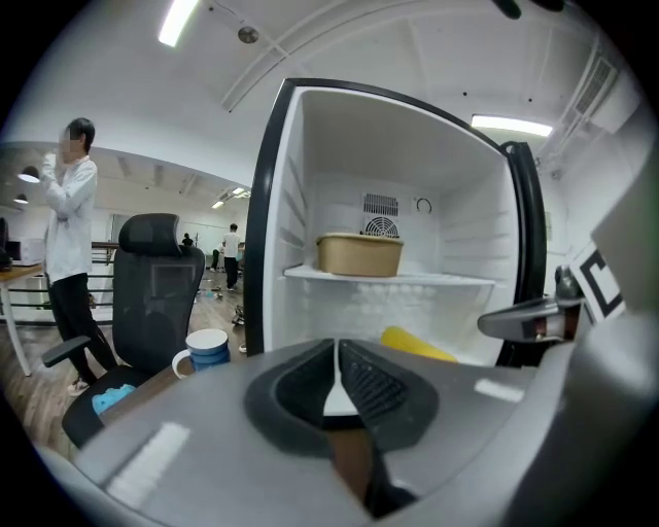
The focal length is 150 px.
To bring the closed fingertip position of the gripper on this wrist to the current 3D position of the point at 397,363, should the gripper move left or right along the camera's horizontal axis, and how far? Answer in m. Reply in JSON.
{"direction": "right", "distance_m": 0.026}

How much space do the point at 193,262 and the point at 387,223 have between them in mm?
675

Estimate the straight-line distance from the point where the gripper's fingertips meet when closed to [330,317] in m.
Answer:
0.261

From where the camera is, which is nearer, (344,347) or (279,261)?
(344,347)

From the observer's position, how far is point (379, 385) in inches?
2.60

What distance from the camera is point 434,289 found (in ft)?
1.234

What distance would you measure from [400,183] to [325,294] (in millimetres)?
335

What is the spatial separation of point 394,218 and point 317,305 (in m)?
0.282

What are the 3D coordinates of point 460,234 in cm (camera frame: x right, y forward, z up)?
(29.8, 30.1, 6.6)

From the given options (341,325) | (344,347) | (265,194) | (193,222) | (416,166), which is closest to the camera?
(344,347)

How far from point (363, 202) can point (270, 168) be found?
26.4 centimetres

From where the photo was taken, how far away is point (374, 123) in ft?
0.602

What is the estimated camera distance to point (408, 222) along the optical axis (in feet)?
1.203

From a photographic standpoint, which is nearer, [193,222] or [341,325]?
[341,325]

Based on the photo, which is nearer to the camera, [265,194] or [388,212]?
[265,194]

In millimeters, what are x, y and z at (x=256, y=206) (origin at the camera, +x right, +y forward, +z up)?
(-73, 136, 54)

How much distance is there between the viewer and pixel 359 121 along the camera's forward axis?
0.184m

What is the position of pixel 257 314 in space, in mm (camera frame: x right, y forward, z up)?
(-74, 140, -52)

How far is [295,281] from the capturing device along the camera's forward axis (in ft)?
0.794

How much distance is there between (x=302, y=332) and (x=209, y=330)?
0.190 meters

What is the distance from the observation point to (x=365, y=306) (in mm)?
365

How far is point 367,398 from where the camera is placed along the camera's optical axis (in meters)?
0.072

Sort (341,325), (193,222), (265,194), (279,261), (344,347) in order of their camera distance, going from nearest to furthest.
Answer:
1. (344,347)
2. (265,194)
3. (279,261)
4. (341,325)
5. (193,222)

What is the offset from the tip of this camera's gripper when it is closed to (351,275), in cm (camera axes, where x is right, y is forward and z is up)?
(1.4, 7.3, 3.8)

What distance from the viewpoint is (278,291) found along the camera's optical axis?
0.161 m

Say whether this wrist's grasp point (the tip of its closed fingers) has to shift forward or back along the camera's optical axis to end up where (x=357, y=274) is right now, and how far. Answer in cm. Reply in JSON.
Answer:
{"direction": "forward", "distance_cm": 7.1}

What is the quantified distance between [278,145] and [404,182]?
1.079 ft
